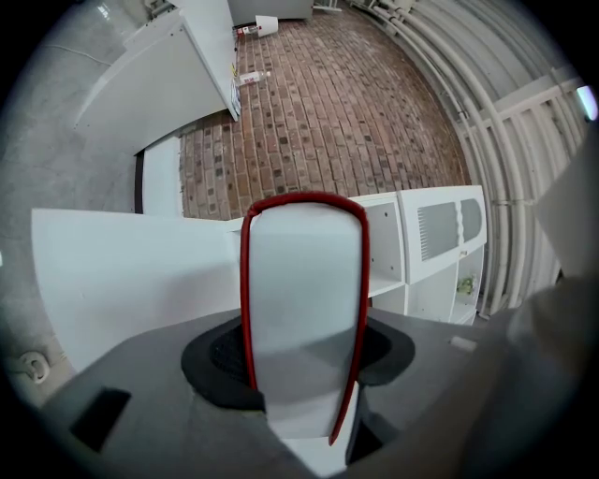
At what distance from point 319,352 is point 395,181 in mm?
900

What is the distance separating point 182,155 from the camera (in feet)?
1.97

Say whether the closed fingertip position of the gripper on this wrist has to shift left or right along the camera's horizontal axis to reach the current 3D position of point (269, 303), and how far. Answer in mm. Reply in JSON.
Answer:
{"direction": "left", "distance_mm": 24}

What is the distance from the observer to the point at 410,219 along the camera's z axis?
0.36 metres

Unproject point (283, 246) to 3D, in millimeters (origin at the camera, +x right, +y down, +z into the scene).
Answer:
(-8, 5, 69)

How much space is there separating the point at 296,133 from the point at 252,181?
344 millimetres

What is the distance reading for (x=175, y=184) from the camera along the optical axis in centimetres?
59.6

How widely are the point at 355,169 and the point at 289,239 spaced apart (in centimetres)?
75.2

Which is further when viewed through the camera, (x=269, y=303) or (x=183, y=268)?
(x=183, y=268)

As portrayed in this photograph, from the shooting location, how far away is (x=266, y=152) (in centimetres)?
63.6

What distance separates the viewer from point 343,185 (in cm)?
66.9

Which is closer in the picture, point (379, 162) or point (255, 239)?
point (255, 239)

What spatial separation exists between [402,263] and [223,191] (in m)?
0.81

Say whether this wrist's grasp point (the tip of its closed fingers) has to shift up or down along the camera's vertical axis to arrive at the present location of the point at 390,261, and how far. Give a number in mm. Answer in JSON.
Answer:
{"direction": "down", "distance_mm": 32}

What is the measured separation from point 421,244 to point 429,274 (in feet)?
0.39

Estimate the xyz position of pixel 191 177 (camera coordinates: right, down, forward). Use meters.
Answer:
(-0.581, -0.320, 0.614)

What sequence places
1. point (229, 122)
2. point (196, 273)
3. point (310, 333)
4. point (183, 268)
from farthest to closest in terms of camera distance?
point (229, 122)
point (196, 273)
point (183, 268)
point (310, 333)

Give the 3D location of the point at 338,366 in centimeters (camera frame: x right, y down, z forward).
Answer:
(2.2, 7.6, 6.4)

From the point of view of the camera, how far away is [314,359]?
0.214ft

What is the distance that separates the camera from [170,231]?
6.48 inches

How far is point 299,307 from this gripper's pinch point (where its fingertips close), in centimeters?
4.7

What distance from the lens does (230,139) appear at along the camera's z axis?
2.024 ft

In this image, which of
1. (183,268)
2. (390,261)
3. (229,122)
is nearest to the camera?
(183,268)

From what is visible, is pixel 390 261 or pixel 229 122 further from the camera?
pixel 229 122

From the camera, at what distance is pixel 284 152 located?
0.64 meters

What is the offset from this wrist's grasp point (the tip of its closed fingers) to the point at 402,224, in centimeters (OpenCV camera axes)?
(30.3, -9.3, 26.3)

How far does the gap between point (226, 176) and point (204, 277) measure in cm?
58.6
